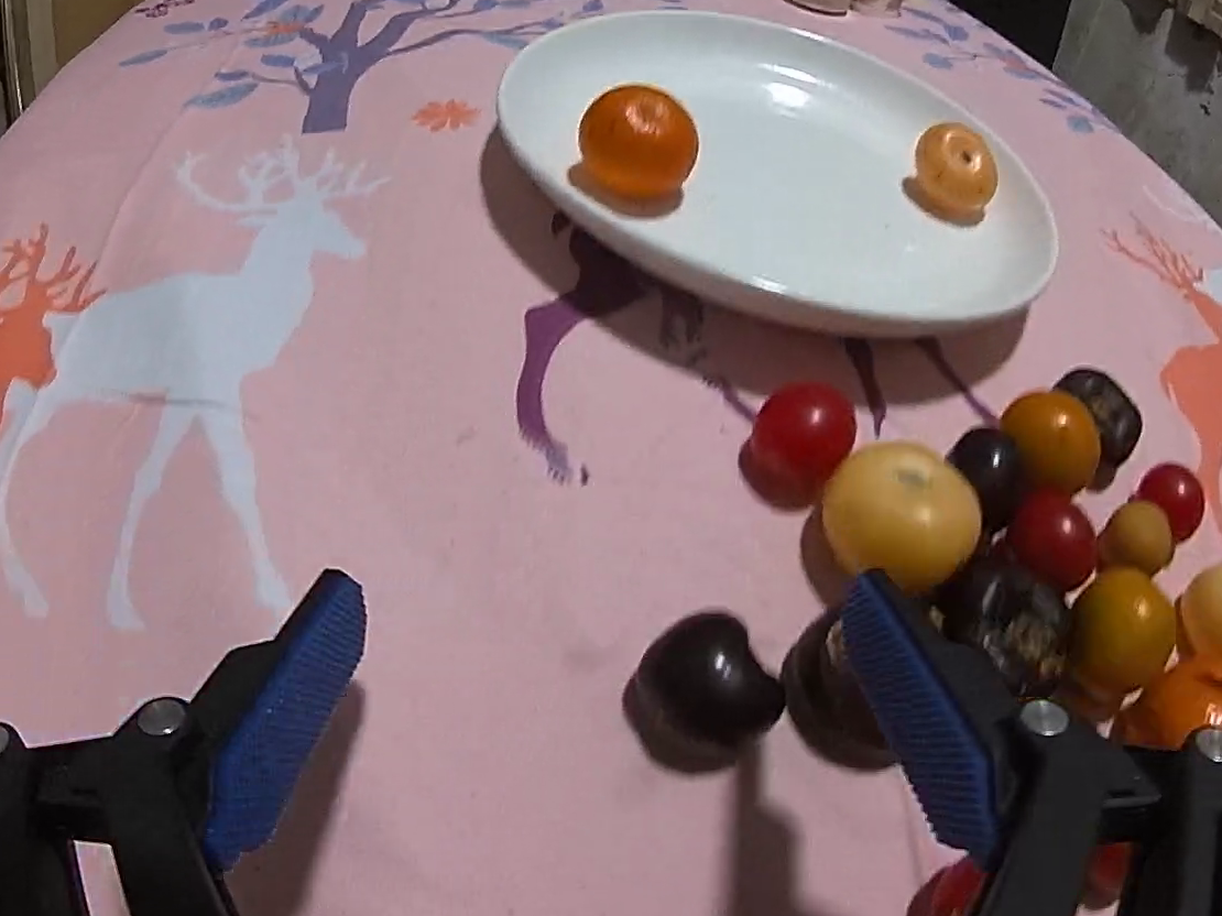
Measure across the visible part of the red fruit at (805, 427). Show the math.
True size ≈ 3.0 cm
Endpoints: (783, 483), (823, 385)
Size in pixels = √((823 − 783)² + (483 − 385)²) = 106 px
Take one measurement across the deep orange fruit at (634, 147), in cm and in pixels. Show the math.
True size ≈ 4.6 cm
Endpoints: (579, 123), (691, 173)
Size in pixels = √((691 − 579)² + (173 − 123)²) = 123 px
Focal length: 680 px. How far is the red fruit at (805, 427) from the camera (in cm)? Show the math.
Distance from the camera = focal length × true size ÷ size in pixels = 680 × 3.0 ÷ 106 = 19.2 cm
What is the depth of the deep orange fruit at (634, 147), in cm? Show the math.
Distance from the camera = focal length × true size ÷ size in pixels = 680 × 4.6 ÷ 123 = 25.4 cm
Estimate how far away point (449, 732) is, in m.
0.14
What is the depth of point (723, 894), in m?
0.12
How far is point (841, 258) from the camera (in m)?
0.26
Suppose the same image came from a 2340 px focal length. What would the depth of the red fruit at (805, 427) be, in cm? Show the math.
Distance from the camera = focal length × true size ÷ size in pixels = 2340 × 3.0 ÷ 106 = 66.2 cm
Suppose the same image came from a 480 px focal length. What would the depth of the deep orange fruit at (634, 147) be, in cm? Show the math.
Distance from the camera = focal length × true size ÷ size in pixels = 480 × 4.6 ÷ 123 = 18.0 cm
